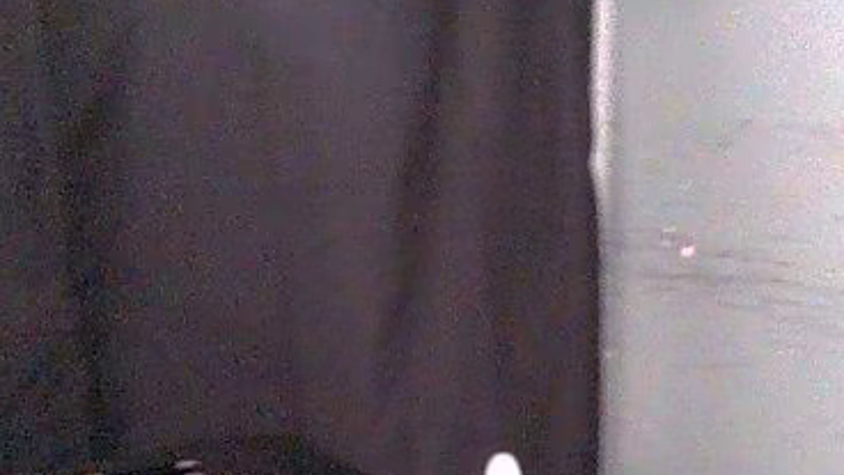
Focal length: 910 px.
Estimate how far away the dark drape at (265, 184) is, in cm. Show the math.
Real span ≈ 47.3 cm
Opposite edges: (68, 189), (588, 178)
Span in the image = √((588 − 68)² + (189 − 178)²) = 520 px
Distance from the camera = focal length × real span ÷ span in the image = 910 × 47.3 ÷ 520 = 82.8 cm
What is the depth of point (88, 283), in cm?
77.7
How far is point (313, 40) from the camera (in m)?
0.809
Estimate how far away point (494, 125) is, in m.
0.867
